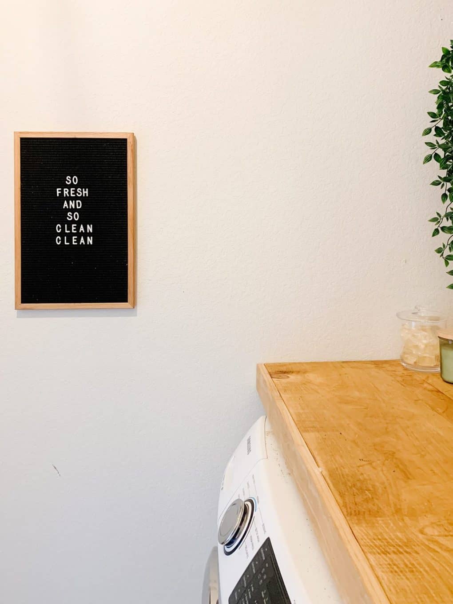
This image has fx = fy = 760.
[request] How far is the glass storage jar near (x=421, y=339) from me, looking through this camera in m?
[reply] 1.59 m.
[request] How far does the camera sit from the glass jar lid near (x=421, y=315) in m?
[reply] 1.62 m.
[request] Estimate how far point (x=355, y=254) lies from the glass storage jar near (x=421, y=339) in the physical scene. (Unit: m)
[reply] 0.23 m.
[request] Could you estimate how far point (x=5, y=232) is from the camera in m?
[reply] 1.58 m.
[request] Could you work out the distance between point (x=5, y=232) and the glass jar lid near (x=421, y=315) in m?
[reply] 0.90 m.
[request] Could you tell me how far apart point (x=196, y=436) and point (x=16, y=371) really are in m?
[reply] 0.41 m.
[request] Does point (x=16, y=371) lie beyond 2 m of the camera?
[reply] No.
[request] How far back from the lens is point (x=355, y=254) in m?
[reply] 1.64 m.
